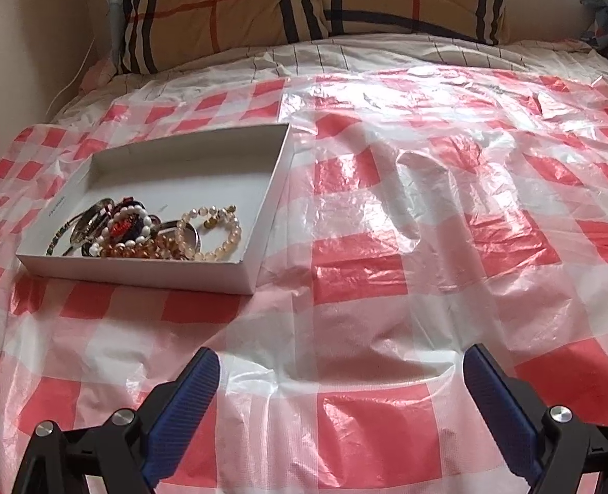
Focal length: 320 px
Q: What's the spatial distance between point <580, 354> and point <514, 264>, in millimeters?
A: Best guess: 72 millimeters.
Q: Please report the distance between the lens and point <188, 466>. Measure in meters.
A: About 0.122 meters from the camera.
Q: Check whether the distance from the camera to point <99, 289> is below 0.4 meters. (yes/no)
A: Yes.
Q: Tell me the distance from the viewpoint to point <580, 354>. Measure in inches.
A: Estimated at 4.5 inches.
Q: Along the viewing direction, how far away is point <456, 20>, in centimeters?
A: Maybe 67.1 centimeters.
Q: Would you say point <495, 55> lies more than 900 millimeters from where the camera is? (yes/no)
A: No.
